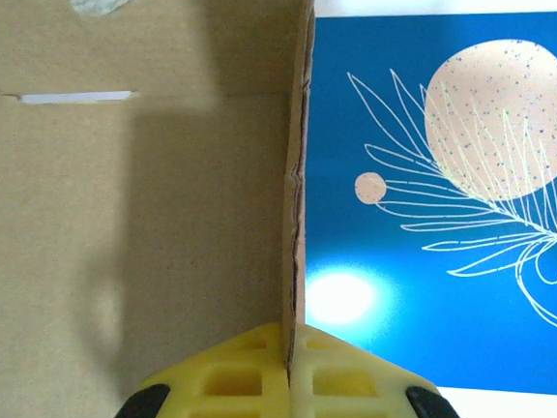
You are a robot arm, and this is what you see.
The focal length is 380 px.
Q1. Next, the distance between the point at [399, 223] and the paper box at [147, 218].
A1. It's about 13.9 inches.

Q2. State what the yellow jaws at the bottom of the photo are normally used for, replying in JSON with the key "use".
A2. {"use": "gripping and holding objects"}

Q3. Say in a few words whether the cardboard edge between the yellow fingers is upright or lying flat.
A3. Upright

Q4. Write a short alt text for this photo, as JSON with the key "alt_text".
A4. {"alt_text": "Yellow gripper fingers at the edge of brown cardboard, beside a blue print with white leaf outlines and pale pink circles"}

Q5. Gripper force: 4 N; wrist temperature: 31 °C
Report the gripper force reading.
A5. The gripper force reading is 4 N.

